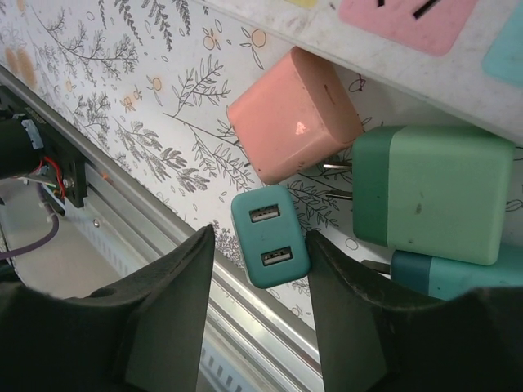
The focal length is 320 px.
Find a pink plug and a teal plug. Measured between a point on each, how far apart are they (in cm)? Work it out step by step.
Pink plug: at (293, 114), depth ~ 11.9 cm
Teal plug: at (270, 235), depth ~ 13.3 cm
Gap in the image plane ~ 4.7 cm
Depth gap = 13.3 - 11.9 = 1.4 cm
Total distance = sqrt(gap in the image plane**2 + depth gap**2) = sqrt(4.7**2 + 1.4**2) = 4.9 cm
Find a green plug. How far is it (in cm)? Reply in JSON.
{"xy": [433, 192], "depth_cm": 9.8}
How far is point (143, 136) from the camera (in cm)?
23.8
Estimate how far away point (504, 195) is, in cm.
8.9
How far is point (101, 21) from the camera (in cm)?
22.4
